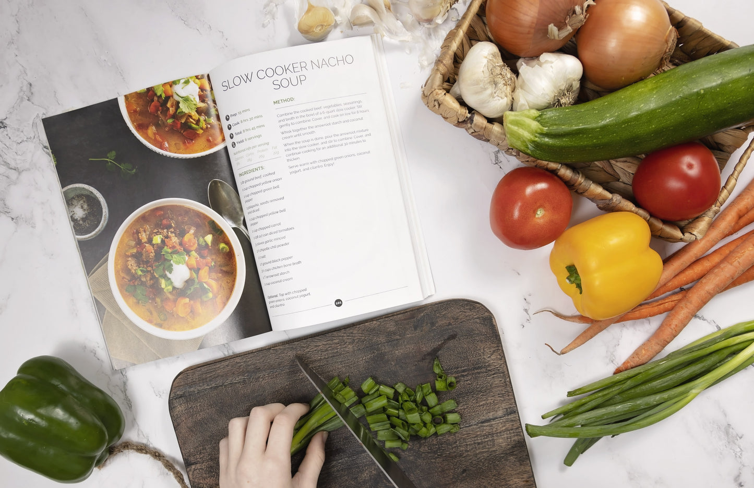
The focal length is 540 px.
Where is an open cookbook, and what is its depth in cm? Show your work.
Location: (244, 201)
Edges: (75, 237), (404, 161)
Size in pixels = √((404 − 75)² + (237 − 161)²) = 338 px
Real size ≈ 31.4 cm
Distance = focal length × real size / size in pixels = 540 × 31.4 / 338 = 50.2 cm
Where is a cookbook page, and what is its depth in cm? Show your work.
Location: (320, 181)
Edges: (289, 47), (350, 314)
Size in pixels = √((350 − 289)² + (314 − 47)²) = 274 px
Real size ≈ 25.2 cm
Distance = focal length × real size / size in pixels = 540 × 25.2 / 274 = 49.7 cm
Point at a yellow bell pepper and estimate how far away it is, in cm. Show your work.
Location: (606, 264)
Edges: (560, 287), (649, 239)
Size in pixels = √((649 − 560)² + (287 − 239)²) = 101 px
Real size ≈ 8.5 cm
Distance = focal length × real size / size in pixels = 540 × 8.5 / 101 = 45.4 cm
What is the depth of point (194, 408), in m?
0.52
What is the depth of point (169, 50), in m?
0.51
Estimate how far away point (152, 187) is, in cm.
51.0
